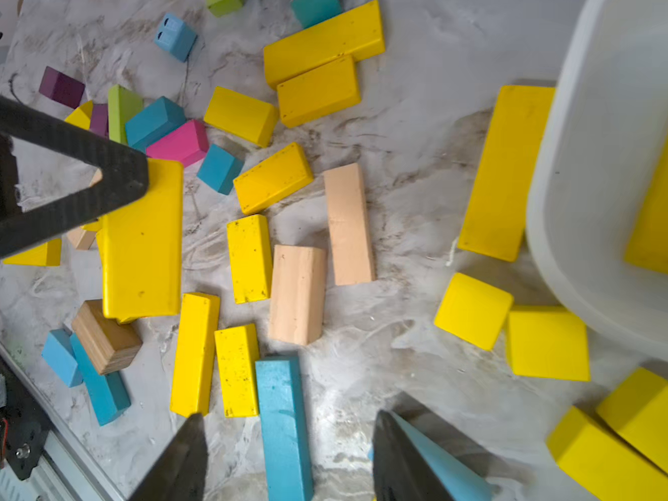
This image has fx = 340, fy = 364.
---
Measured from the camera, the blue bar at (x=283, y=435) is 0.233 metres away.
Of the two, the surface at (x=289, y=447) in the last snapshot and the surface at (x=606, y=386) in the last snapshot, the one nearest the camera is the surface at (x=606, y=386) in the last snapshot.
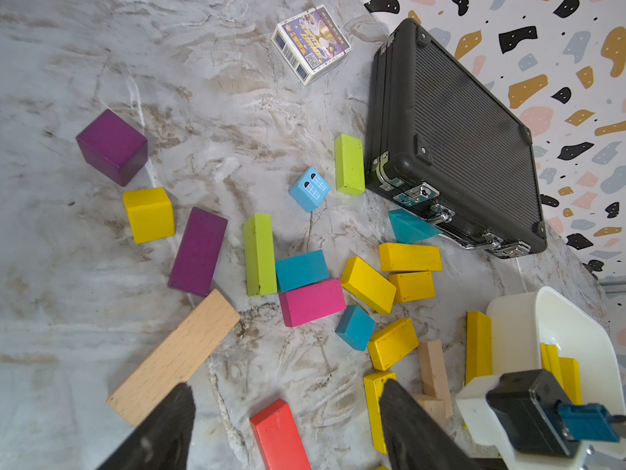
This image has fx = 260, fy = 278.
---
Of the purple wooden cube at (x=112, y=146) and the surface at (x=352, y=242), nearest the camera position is the purple wooden cube at (x=112, y=146).
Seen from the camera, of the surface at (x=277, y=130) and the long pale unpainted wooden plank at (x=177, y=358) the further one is the surface at (x=277, y=130).
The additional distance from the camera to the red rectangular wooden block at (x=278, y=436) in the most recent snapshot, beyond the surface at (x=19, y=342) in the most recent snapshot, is 0.054 metres.
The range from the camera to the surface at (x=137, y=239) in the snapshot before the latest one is 0.118 metres.
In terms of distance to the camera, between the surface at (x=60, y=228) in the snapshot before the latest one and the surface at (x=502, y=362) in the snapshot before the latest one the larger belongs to the surface at (x=502, y=362) in the snapshot before the latest one.
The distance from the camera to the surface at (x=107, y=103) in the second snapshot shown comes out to 0.191 metres.
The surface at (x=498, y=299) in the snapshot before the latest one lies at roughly 0.184 metres from the camera.
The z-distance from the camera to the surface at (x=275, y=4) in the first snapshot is 0.270 metres.
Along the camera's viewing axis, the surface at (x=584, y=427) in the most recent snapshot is 0.140 metres out.
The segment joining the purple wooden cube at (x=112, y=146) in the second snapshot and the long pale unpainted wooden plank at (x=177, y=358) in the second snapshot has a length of 0.137 metres.
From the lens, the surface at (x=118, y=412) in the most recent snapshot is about 0.142 metres away.
